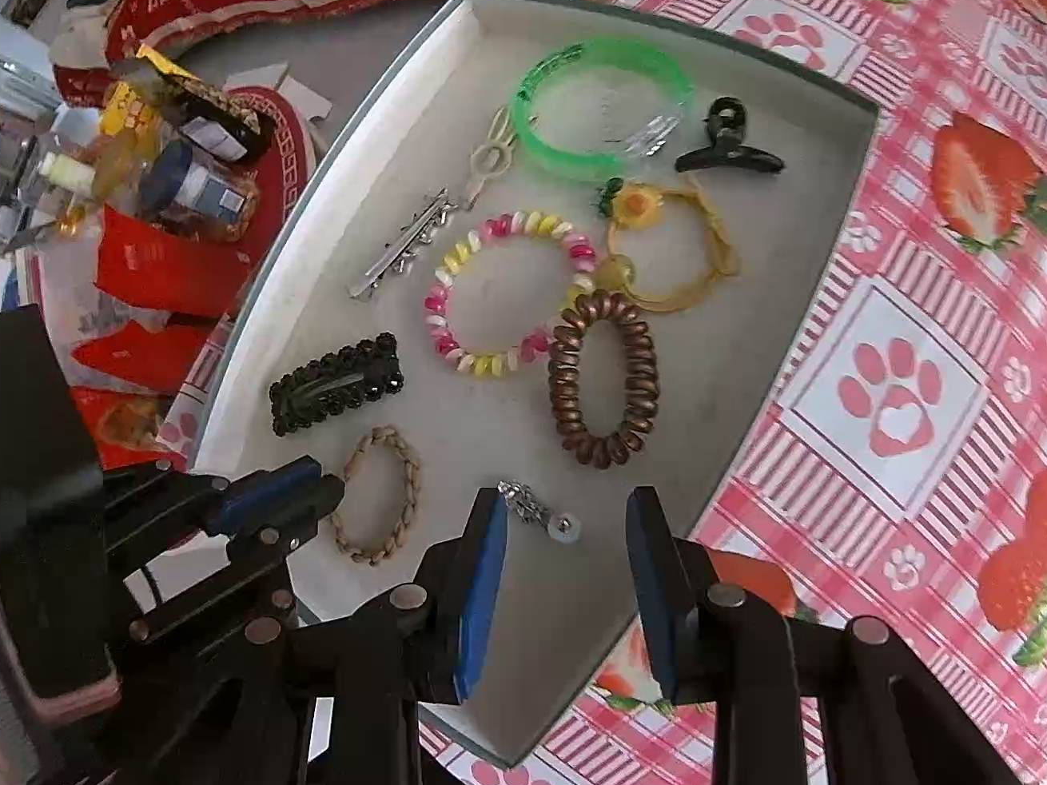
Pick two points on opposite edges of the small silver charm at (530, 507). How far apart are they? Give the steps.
True size ≈ 3.6 cm
Endpoints: (498, 487), (578, 537)
Size in pixels = √((578 − 498)² + (537 − 487)²) = 94 px
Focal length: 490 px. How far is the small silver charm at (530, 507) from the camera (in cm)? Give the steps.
Distance = focal length × true size / size in pixels = 490 × 3.6 / 94 = 18.8 cm
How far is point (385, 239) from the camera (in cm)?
21.5
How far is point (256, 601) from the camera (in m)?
0.124
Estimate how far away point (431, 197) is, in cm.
20.9
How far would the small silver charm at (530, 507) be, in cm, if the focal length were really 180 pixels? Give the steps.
Distance = focal length × true size / size in pixels = 180 × 3.6 / 94 = 6.9 cm
